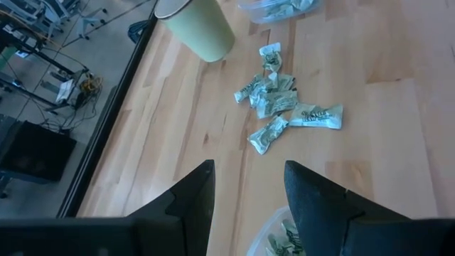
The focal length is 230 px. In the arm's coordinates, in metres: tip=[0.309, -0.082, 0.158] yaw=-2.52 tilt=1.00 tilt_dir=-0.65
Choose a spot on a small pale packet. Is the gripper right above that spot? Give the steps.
Small pale packet: at (310, 116)
Going straight down, the gripper lands at: (308, 228)
Error right in the picture ≈ 0.027 m
Error up in the picture ≈ 0.120 m
Picture right, in the arm's axes = (cos(yaw), sin(yaw)) = (cos(-2.52), sin(-2.52)) = (-0.813, -0.582)
Picture up, in the arm's axes = (-sin(yaw), cos(yaw)) = (0.582, -0.813)
Move = error right × picture right + error up × picture up = 0.027 × (-0.813, -0.582) + 0.120 × (0.582, -0.813) = (0.048, -0.113) m
Target = tip + move = (0.309, -0.082) + (0.048, -0.113) = (0.357, -0.195) m
Distance to move = √(0.048² + (-0.113)²) = 0.123 m
Lined up (within 0.02 m)? 0.123 ≥ 0.02, so no
